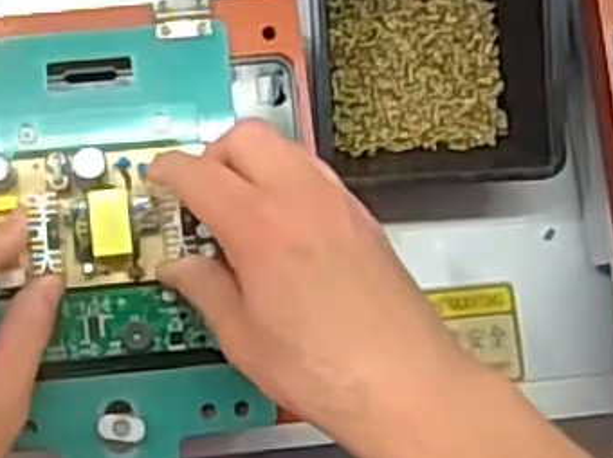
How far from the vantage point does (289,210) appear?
0.401 m

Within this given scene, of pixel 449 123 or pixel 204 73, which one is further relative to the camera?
pixel 449 123

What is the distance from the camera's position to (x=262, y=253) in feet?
1.300

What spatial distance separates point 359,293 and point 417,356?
3.0 cm

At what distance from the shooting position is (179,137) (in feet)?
1.589

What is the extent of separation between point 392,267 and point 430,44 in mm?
200

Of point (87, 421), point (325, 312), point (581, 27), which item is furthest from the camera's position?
point (581, 27)

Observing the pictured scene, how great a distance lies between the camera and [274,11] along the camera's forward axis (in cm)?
50.6

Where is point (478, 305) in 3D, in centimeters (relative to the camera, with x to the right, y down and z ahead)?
(8.8, 4.0, 56.9)

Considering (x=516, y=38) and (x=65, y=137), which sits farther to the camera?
(x=516, y=38)

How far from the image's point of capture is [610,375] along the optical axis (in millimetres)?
578

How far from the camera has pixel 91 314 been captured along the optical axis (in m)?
0.468

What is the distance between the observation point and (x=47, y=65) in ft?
1.594

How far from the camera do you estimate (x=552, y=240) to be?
1.893ft

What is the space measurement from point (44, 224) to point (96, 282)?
39mm

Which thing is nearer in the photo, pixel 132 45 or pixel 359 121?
pixel 132 45

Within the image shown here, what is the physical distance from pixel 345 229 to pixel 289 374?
0.187 feet

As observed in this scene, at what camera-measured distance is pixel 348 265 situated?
0.396m

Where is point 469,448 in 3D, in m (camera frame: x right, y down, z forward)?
(0.056, 0.076, 0.380)

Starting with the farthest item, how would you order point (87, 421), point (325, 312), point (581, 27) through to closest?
point (581, 27) → point (87, 421) → point (325, 312)

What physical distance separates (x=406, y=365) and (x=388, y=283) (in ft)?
0.102

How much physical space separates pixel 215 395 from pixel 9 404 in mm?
98

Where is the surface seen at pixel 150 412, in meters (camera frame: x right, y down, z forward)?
(-0.069, 0.081, 0.471)
